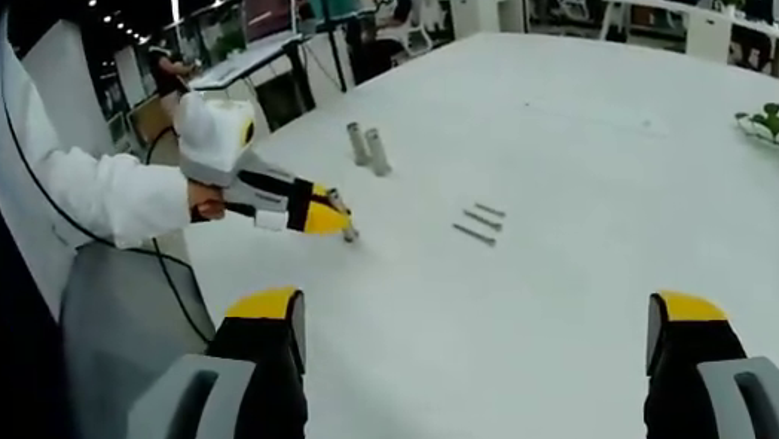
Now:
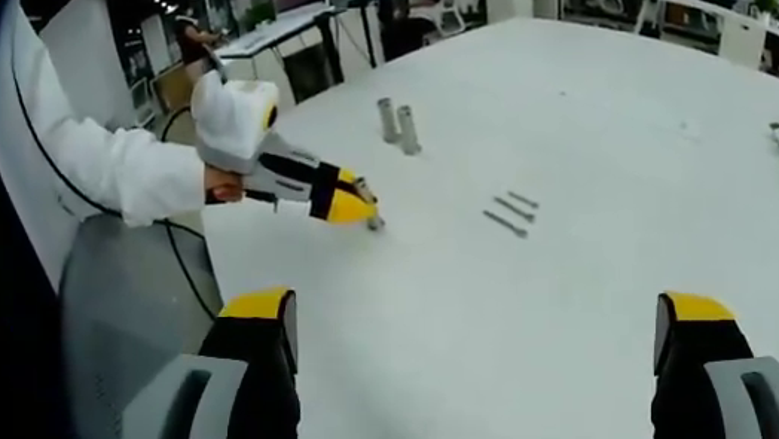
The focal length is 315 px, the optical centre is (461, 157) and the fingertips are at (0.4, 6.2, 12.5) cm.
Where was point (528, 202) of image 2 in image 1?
[495, 212]
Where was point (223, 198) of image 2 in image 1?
[207, 216]
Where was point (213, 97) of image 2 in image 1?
[194, 112]
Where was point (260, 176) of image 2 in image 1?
[240, 189]
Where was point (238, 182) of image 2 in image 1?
[219, 196]
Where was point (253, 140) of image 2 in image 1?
[232, 154]
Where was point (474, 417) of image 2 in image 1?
[461, 416]
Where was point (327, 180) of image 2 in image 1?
[302, 194]
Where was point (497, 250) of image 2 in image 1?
[470, 261]
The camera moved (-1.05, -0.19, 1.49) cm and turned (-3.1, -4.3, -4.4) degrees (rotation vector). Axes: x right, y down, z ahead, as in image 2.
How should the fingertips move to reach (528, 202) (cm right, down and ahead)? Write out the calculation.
Same point in image 1: (495, 212)
Lens distortion: too large to triangulate
Estimated depth ≈ 32.8 cm
Right of the camera ≈ 7.1 cm
Down from the camera ≈ 4.8 cm
From the fingertips = (right, down, depth) - fingertips = (7.1, 4.8, 32.8) - (0.4, 6.2, 12.5) = (6.7, -1.4, 20.3) cm
If I closed now, would that point be between the fingertips? no
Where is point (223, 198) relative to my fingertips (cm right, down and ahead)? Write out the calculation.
Same point in image 1: (207, 216)
Lens distortion: too large to triangulate
Estimated depth ≈ 22.6 cm
Right of the camera ≈ -21.8 cm
Down from the camera ≈ 3.8 cm
From the fingertips = (right, down, depth) - fingertips = (-21.8, 3.8, 22.6) - (0.4, 6.2, 12.5) = (-22.2, -2.4, 10.1) cm
If I closed now, would that point be between the fingertips? no
